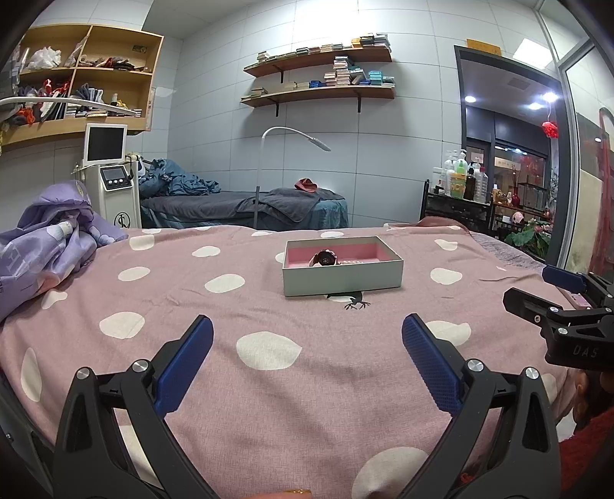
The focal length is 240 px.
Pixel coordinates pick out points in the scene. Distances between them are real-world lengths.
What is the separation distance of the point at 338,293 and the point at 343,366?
17.8cm

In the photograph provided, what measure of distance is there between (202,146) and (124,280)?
228.9cm

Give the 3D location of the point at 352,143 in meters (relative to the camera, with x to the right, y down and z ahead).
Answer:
(0.334, -0.749, 1.558)

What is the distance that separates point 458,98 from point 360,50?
0.74 m

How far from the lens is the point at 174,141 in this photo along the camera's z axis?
2375mm

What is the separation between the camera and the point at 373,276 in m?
0.37

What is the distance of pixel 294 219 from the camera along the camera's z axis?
1114 mm

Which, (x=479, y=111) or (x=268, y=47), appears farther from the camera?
(x=479, y=111)

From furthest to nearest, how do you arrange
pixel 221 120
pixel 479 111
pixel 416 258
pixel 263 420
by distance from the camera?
pixel 479 111 → pixel 221 120 → pixel 416 258 → pixel 263 420

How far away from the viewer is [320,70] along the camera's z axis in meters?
1.48

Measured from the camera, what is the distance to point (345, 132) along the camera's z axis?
1.55 m

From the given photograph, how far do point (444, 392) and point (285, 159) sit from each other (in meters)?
1.93

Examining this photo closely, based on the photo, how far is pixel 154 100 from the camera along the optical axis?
2039 millimetres

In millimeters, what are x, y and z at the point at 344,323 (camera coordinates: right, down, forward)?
(50, 99, 295)

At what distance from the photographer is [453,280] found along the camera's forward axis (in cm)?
37.2

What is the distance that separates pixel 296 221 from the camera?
3.664 feet

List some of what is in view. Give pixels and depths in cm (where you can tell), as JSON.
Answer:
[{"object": "floor lamp", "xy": [257, 203], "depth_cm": 102.5}, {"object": "screen", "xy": [115, 172], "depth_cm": 108.7}, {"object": "dark round watch", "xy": [325, 258], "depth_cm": 46.7}, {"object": "crumpled purple quilt", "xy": [46, 238]}]

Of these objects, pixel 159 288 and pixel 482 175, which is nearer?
pixel 159 288
